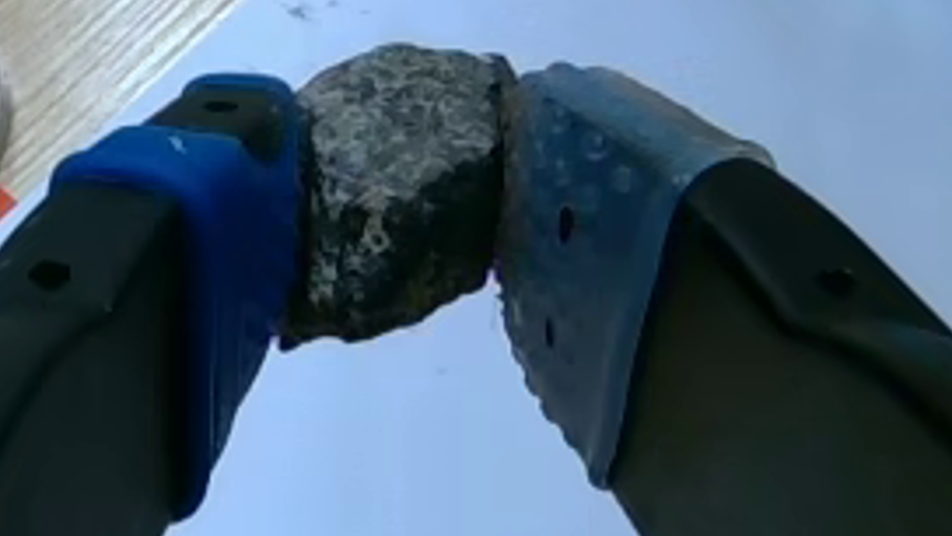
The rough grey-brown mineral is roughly 20 millimeters across.
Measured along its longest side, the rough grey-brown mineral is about 30 millimeters.
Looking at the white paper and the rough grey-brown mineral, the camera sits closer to the rough grey-brown mineral.
